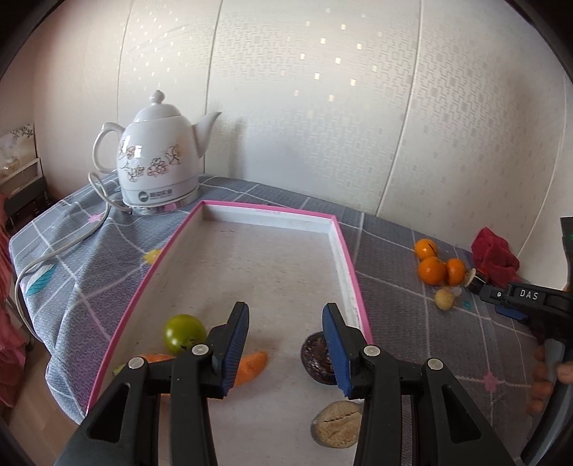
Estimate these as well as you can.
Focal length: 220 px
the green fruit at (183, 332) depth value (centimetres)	13.5
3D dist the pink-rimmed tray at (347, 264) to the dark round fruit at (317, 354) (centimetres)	10.7
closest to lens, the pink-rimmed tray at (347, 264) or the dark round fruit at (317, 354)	dark round fruit
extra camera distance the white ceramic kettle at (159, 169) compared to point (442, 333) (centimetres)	8.0
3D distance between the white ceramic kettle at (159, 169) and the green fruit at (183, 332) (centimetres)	25.0
